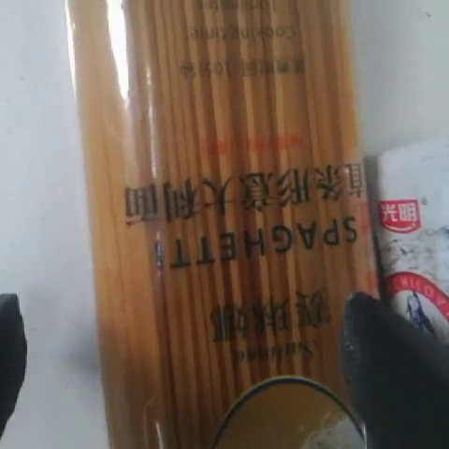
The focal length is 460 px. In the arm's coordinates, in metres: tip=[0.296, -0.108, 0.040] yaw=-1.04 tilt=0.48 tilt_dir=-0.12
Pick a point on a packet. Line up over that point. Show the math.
Packet: at (236, 187)
Where the gripper would land: (180, 322)
Error right in the image: about 0.015 m
Error up in the image: about 0.036 m
Image right, in the arm's axes = (cos(yaw), sin(yaw)) = (cos(-1.04), sin(-1.04)) = (0.506, -0.862)
Image up, in the arm's axes = (-sin(yaw), cos(yaw)) = (0.862, 0.506)
Move = error right * image right + error up * image up = 0.015 * (0.506, -0.862) + 0.036 * (0.862, 0.506) = (0.039, 0.005) m
New position = tip + move = (0.296, -0.108) + (0.039, 0.005) = (0.335, -0.103) m
Distance to move = sqrt(0.039^2 + 0.005^2) = 0.039 m
Lined up to begin with (within 0.02 m)? 0.039 >= 0.02, so no
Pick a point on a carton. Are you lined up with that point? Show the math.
Carton: at (432, 243)
Where the gripper would land: (180, 322)
Error right in the image: about 0.074 m
Error up in the image: about 0.021 m
Image right, in the arm's axes = (cos(yaw), sin(yaw)) = (cos(-1.04), sin(-1.04)) = (0.506, -0.862)
Image up, in the arm's axes = (-sin(yaw), cos(yaw)) = (0.862, 0.506)
Move = error right * image right + error up * image up = 0.074 * (0.506, -0.862) + 0.021 * (0.862, 0.506) = (0.056, -0.053) m
New position = tip + move = (0.296, -0.108) + (0.056, -0.053) = (0.352, -0.161) m
Distance to move = sqrt(0.056^2 + (-0.053)^2) = 0.077 m
Lined up (within 0.02 m)? 0.077 >= 0.02, so no
